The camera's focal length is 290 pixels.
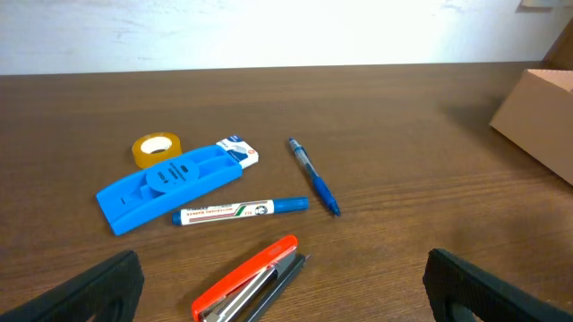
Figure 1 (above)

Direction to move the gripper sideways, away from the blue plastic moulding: right.
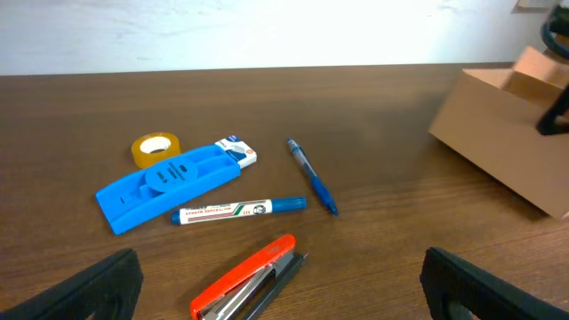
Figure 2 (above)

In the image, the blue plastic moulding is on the left.
